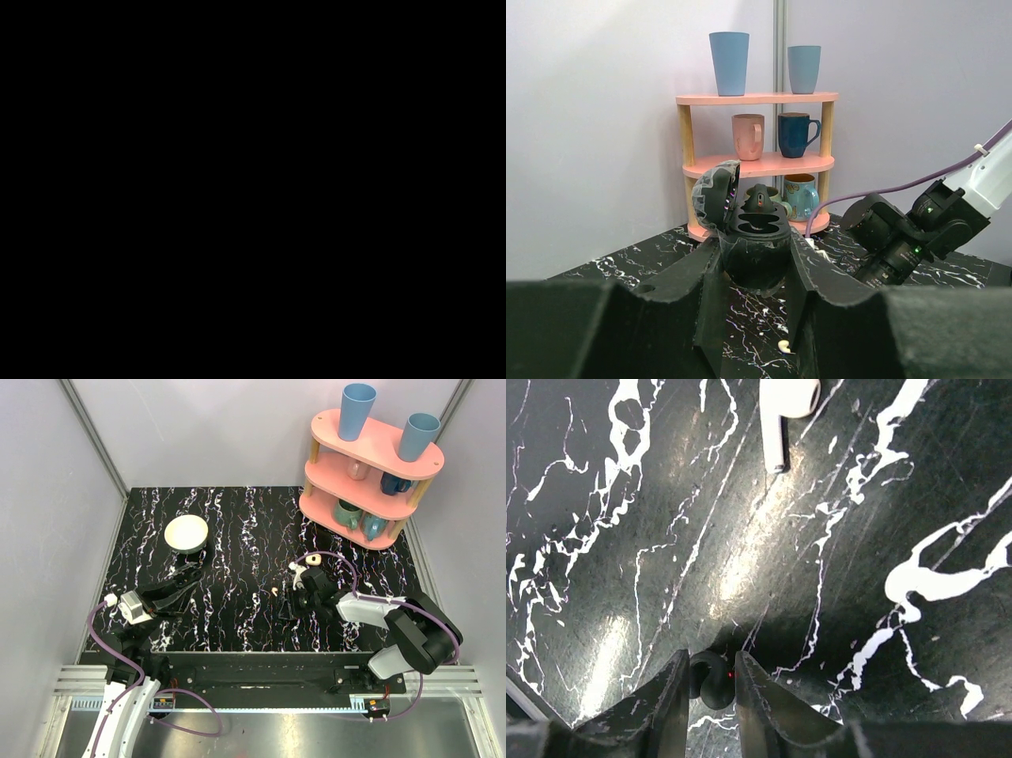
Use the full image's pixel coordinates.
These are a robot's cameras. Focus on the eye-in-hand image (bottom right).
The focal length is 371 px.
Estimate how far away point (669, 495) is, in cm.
15.1
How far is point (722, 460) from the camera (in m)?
0.136
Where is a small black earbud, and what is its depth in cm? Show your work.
Location: (716, 680)
Edge pixels: (712, 652), (712, 709)
Apparent span = 709 - 652 = 57 px
Real span: about 2.4 cm
Depth = focal length * real span / apparent span = 371 * 2.4 / 57 = 15.6 cm
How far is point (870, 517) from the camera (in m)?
0.115
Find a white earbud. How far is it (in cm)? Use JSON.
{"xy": [785, 402], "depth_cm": 11.1}
